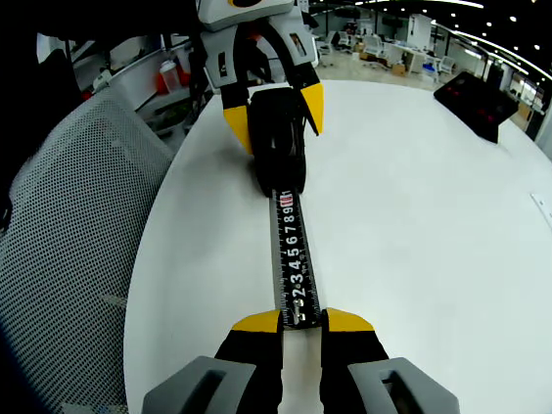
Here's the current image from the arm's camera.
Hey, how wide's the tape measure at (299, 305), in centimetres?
2.6 cm
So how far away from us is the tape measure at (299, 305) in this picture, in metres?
0.117 m
